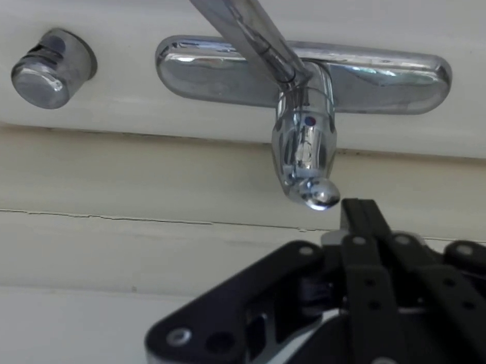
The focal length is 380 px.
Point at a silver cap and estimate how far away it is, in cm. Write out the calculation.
Pixel: (52, 70)
Edge pixels: (24, 99), (83, 41)
Span in pixels = sqrt((83 - 24)**2 + (99 - 41)**2) = 83 px
True span ~ 6.8 cm
Depth = focal length * true span / span in pixels = 380 * 6.8 / 83 = 31.1 cm
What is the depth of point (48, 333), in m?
0.29
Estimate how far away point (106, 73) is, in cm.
34.1
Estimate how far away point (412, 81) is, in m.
0.34
